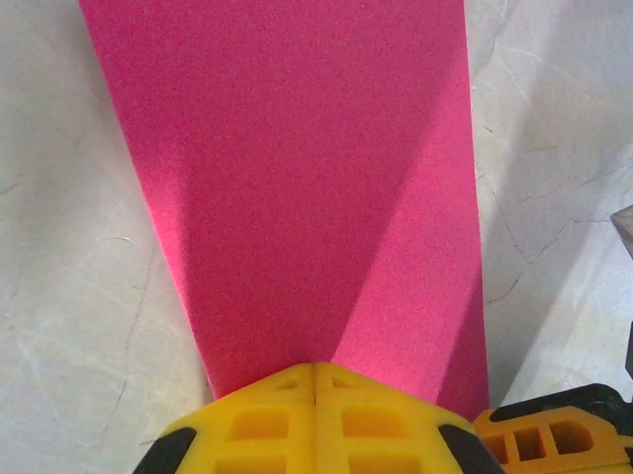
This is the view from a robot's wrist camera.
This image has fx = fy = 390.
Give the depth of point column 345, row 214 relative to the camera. Roughly 95 mm.
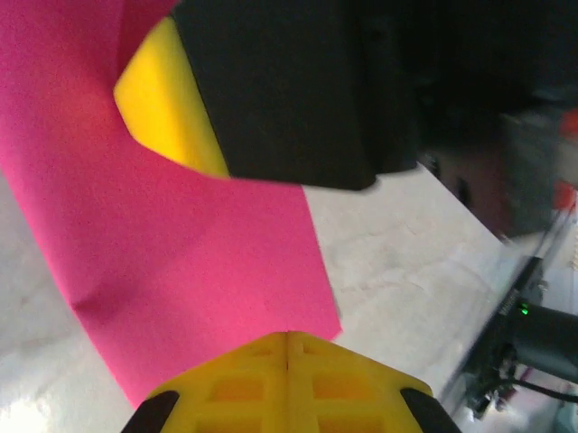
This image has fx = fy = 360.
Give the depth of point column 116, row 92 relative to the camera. Roughly 94 mm.
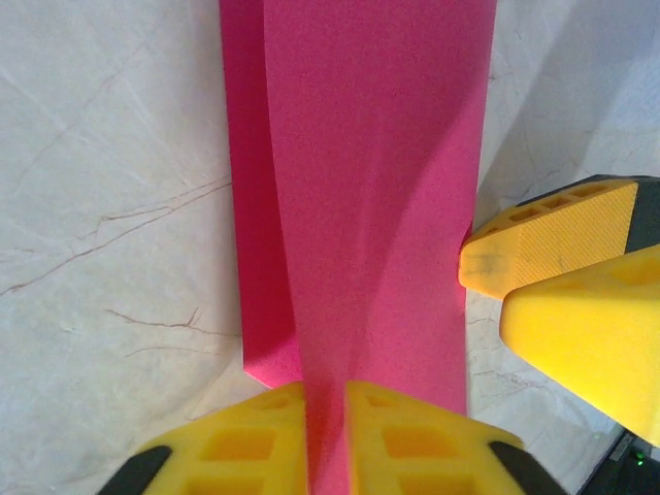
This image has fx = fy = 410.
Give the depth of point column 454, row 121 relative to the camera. Roughly 130 mm.
